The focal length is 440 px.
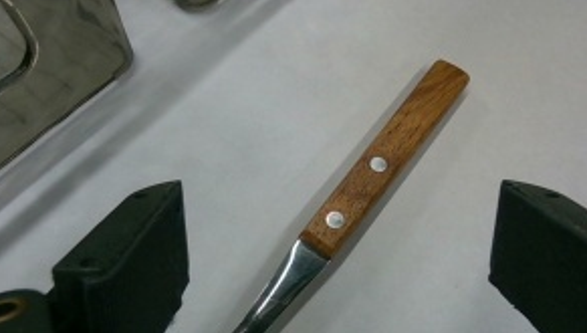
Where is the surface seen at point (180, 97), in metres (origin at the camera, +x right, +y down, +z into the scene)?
(-0.044, -0.027, 0.174)

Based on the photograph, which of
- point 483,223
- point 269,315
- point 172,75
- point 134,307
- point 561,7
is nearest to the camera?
point 134,307

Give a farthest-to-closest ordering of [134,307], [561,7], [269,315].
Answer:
[561,7] > [269,315] > [134,307]

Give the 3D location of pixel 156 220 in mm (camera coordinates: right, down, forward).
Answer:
(-25, 10, 80)

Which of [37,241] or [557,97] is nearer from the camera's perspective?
[37,241]

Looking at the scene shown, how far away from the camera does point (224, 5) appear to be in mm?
198

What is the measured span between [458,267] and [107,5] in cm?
15.0

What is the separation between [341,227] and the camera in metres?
0.14

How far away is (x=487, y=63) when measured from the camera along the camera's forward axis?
0.19 metres

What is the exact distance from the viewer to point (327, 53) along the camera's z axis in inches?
7.44

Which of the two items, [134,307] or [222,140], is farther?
[222,140]

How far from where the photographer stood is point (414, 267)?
0.15m

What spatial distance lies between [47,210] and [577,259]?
0.501ft

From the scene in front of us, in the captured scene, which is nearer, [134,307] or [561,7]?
[134,307]

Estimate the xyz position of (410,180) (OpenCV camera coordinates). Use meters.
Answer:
(0.044, 0.005, 0.163)

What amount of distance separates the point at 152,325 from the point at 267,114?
0.351 ft

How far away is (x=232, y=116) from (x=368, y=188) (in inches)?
2.39

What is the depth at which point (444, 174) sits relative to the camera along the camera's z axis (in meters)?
0.17

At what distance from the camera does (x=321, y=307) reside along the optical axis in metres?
0.14

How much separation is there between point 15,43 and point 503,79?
0.598 ft

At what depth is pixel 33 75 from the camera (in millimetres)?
140

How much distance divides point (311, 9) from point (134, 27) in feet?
0.26

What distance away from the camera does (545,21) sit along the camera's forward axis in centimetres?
20.7
